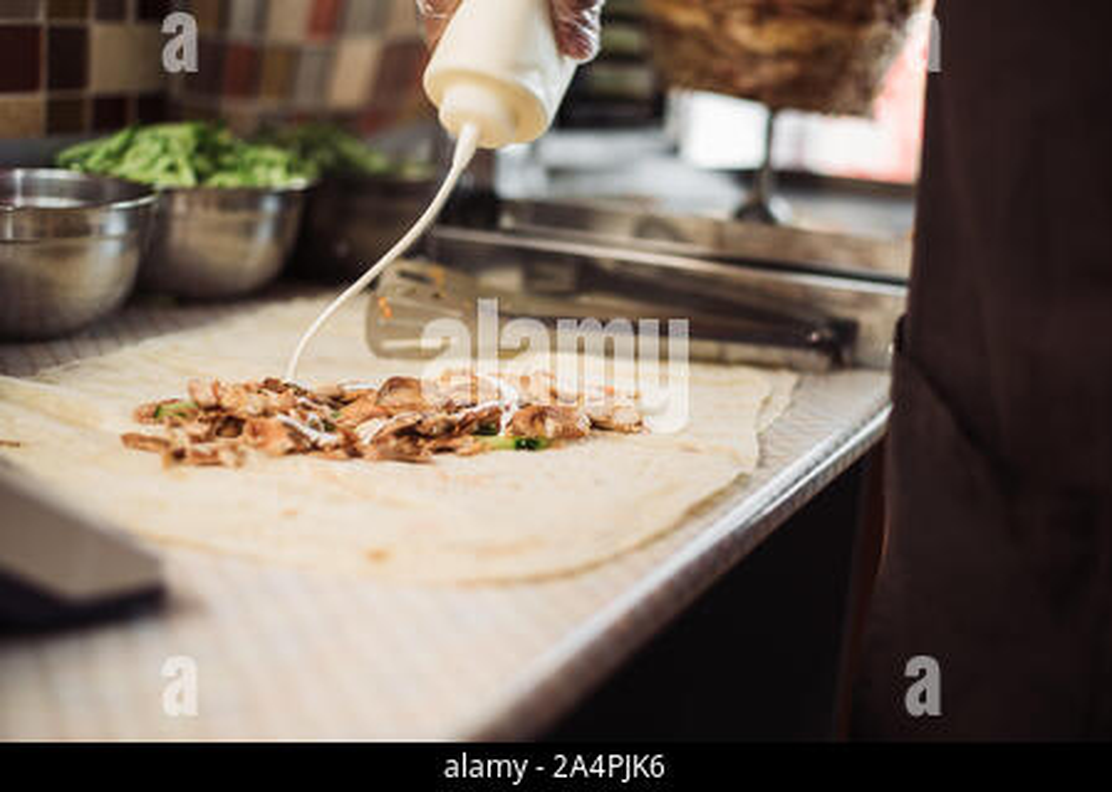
Question: Depth reading at the green vegetable in bowl seen at <186, 159>?
Answer: about 42.5 in

Question: For the log: distance between the grilled chicken pieces seen at <375, 417> and the white sauce stream seen at <397, 248>?
Answer: about 3.4 in

Question: Could you estimate how far the metal mixing bowl seen at <221, 241> is from the camera?
Answer: about 42.3 in

Question: Need depth of point <105, 110> from the camera.
Answer: about 45.7 in

Question: The bottle cap seen at <479, 112>: less than 50 in from camera? Return a boolean.
Answer: true

Question: How far away does the white sauce stream seen at <397, 248> sit from the point where this was shot?
Answer: about 35.5 in

